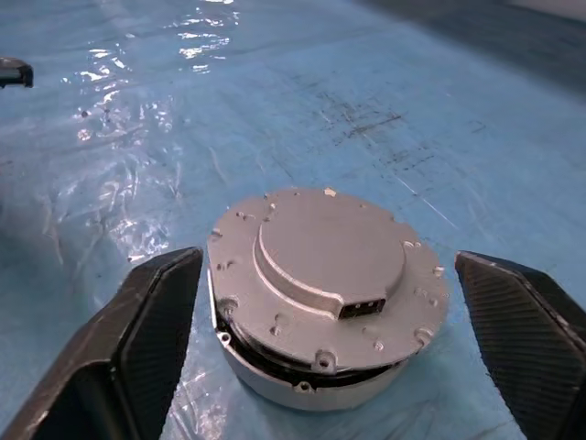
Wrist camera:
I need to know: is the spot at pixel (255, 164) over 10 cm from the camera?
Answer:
Yes.
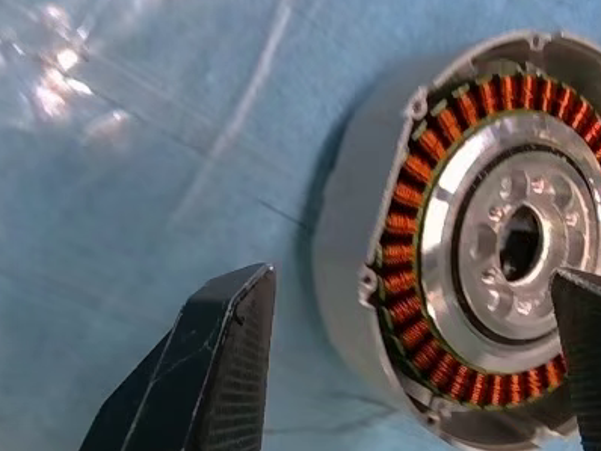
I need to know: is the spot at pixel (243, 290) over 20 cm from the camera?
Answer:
No.
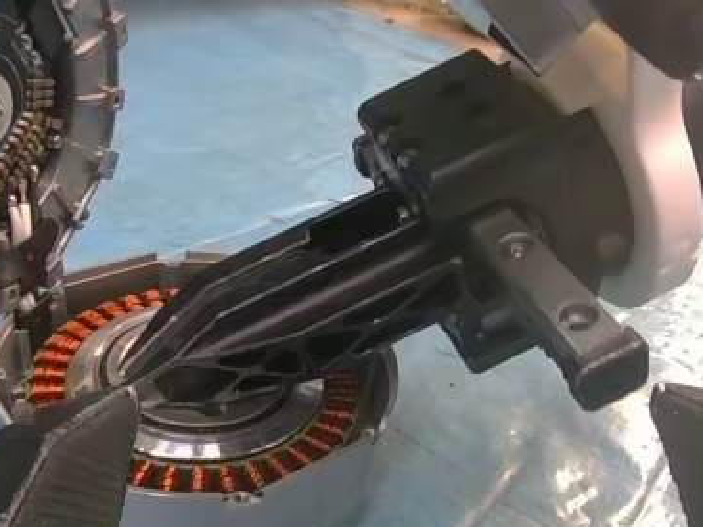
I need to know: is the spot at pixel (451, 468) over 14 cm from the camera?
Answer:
Yes.
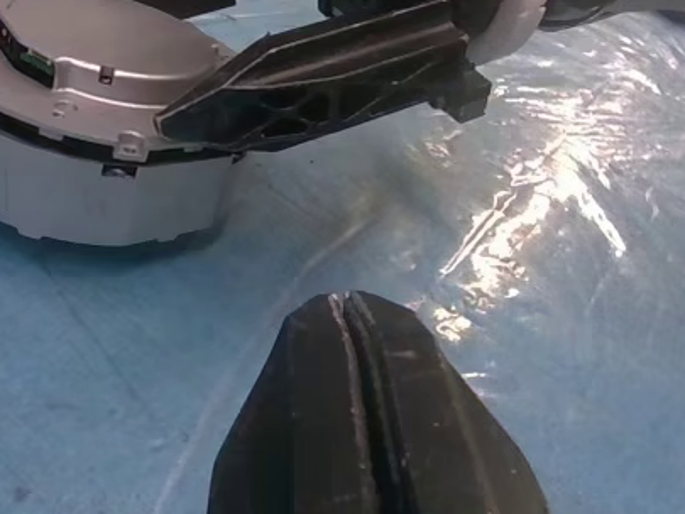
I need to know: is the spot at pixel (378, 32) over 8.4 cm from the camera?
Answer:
Yes.
